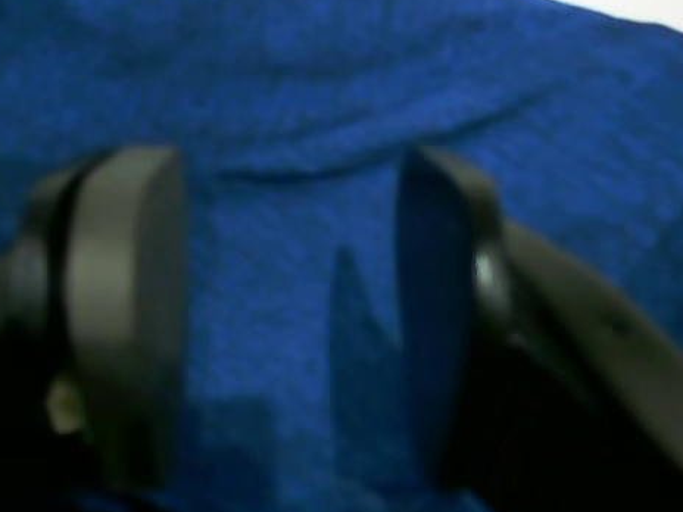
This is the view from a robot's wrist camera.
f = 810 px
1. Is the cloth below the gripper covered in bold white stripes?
No, it has no white stripes.
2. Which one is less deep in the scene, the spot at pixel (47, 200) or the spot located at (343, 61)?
spot at pixel (47, 200)
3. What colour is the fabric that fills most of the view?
The fabric is blue.
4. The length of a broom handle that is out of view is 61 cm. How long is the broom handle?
The broom handle is 61 cm long.
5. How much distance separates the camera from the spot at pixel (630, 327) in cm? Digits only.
8.1
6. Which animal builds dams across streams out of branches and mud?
A beaver.
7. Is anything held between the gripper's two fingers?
No, the fingers are open with nothing gripped between them.
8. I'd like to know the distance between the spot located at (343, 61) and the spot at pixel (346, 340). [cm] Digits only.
5.6
